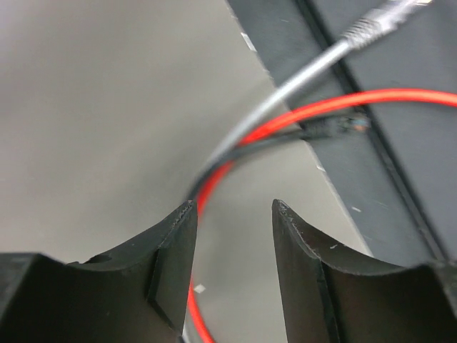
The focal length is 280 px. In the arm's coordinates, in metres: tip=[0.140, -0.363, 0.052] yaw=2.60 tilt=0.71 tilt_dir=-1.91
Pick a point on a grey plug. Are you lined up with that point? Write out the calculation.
Grey plug: at (371, 24)
Going straight down, the gripper lands at: (244, 190)
Gap right in the image ~ 0.071 m
Gap up in the image ~ 0.097 m
Image right, in the arm's axes = (cos(yaw), sin(yaw)) = (cos(2.60), sin(2.60)) = (-0.857, 0.516)
Image up, in the arm's axes = (-sin(yaw), cos(yaw)) = (-0.516, -0.857)
Move = gap right * image right + gap up * image up = 0.071 * (-0.857, 0.516) + 0.097 * (-0.516, -0.857) = (-0.111, -0.046) m
Goal = tip + move = (0.140, -0.363) + (-0.111, -0.046) = (0.029, -0.409) m
Length of the move = sqrt((-0.111)**2 + (-0.046)**2) = 0.120 m
Lined up (within 0.02 m)? 0.120 >= 0.02, so no
